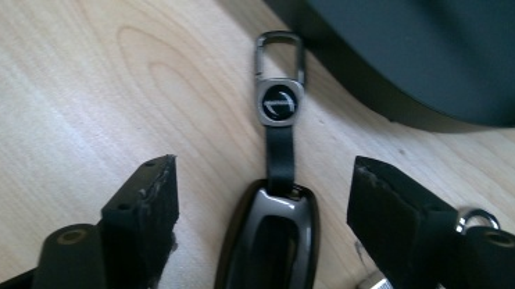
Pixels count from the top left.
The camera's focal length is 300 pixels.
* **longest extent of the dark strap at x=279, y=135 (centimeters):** 3
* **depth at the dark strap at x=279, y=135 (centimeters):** 13
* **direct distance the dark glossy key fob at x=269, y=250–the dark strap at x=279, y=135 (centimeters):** 5
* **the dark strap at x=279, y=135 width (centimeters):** 1
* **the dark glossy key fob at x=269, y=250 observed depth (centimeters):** 13
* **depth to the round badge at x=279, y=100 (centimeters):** 13
